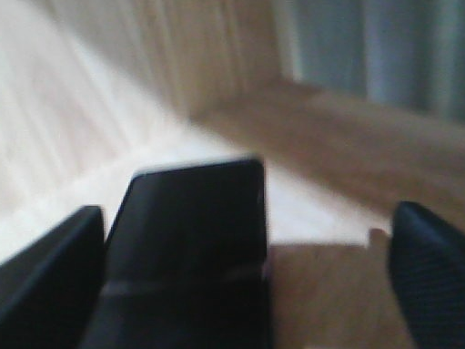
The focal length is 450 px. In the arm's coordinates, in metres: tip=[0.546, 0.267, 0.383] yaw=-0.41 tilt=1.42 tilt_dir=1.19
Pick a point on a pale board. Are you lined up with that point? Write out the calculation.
Pale board: pixel (32, 128)
Going straight down, the gripper lands at: (277, 337)
Offset right in the picture ≈ -0.118 m
Offset up in the picture ≈ 0.116 m
Picture right, in the arm's axes = (cos(yaw), sin(yaw)) = (cos(-0.41), sin(-0.41)) = (0.917, -0.399)
Picture up, in the arm's axes = (-sin(yaw), cos(yaw)) = (0.399, 0.917)
Move = offset right · picture right + offset up · picture up = -0.118 · (0.917, -0.399) + 0.116 · (0.399, 0.917) = (-0.062, 0.153) m
Goal = tip + move = (0.546, 0.267) + (-0.062, 0.153) = (0.484, 0.420) m
Length of the move = √((-0.062)² + 0.153²) = 0.165 m
Lined up (within 0.02 m)? 0.165 ≥ 0.02, so no
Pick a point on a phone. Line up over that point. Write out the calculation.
Phone: pixel (185, 257)
Going straight down, the gripper lands at: (277, 337)
Offset right in the picture ≈ -0.039 m
Offset up in the picture ≈ 0.049 m
Picture right, in the arm's axes = (cos(yaw), sin(yaw)) = (cos(-0.41), sin(-0.41)) = (0.917, -0.399)
Picture up, in the arm's axes = (-sin(yaw), cos(yaw)) = (0.399, 0.917)
Move = offset right · picture right + offset up · picture up = -0.039 · (0.917, -0.399) + 0.049 · (0.399, 0.917) = (-0.016, 0.060) m
Goal = tip + move = (0.546, 0.267) + (-0.016, 0.060) = (0.530, 0.327) m
Length of the move = √((-0.016)² + 0.060²) = 0.062 m
Lined up before the move (within 0.02 m)? 0.062 ≥ 0.02, so no
